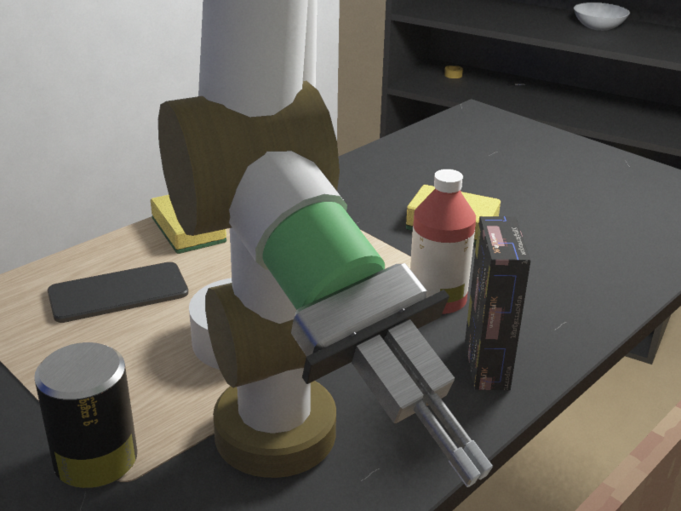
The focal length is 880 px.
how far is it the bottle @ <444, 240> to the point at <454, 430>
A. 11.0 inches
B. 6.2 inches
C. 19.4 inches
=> C
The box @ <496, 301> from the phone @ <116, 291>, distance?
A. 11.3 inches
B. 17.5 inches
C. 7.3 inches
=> B
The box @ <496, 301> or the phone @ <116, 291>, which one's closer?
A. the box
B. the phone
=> A
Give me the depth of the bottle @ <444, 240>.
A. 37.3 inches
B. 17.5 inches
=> A
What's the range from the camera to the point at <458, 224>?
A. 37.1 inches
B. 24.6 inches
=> A
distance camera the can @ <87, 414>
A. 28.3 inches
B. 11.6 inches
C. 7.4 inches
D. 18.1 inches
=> A
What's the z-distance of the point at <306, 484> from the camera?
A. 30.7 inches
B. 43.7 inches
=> A
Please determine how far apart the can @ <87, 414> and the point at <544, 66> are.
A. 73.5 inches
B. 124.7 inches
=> A
